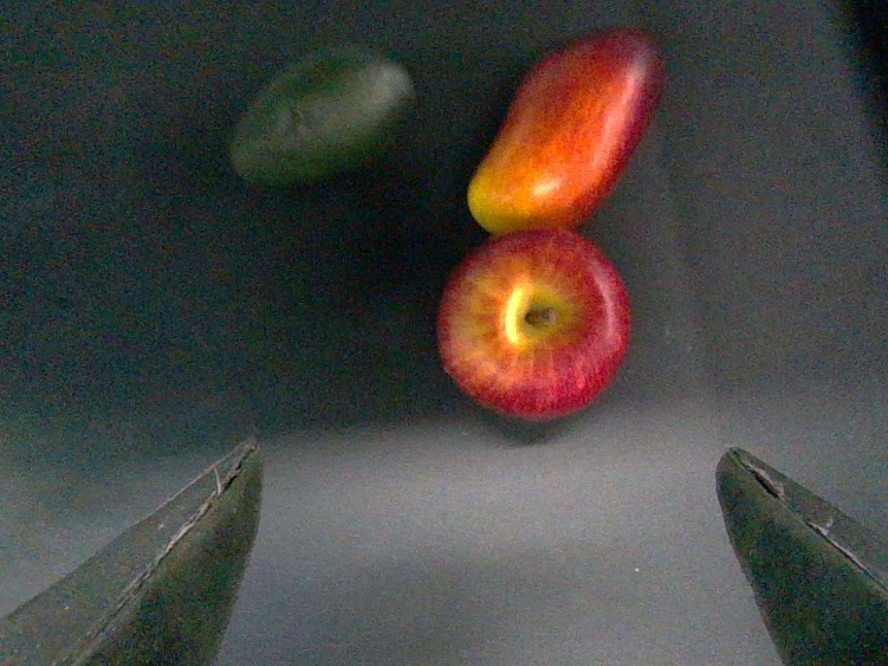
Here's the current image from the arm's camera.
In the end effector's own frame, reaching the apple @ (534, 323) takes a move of 2.6 cm to the right, 2.9 cm down and 10.7 cm forward.
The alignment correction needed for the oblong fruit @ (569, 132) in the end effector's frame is 4.6 cm to the right and 2.8 cm up.
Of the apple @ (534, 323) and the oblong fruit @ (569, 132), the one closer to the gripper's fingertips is the apple.
